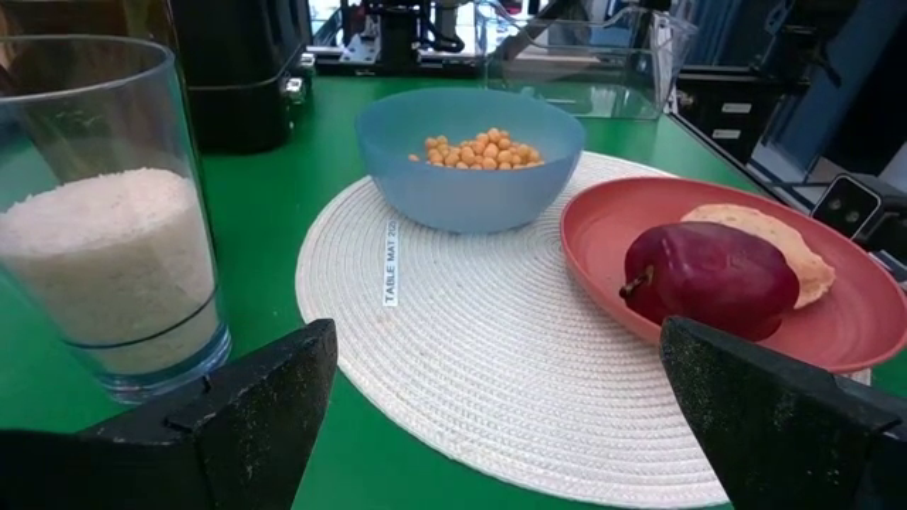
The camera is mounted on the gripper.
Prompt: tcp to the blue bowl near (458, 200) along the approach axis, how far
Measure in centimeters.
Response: 20.1

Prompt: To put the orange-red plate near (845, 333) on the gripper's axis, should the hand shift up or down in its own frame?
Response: down

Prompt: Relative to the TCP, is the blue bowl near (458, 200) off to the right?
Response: No.

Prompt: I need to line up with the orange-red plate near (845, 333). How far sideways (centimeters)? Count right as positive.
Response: +21.2

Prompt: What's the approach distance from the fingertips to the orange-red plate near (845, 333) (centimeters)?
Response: 13.5

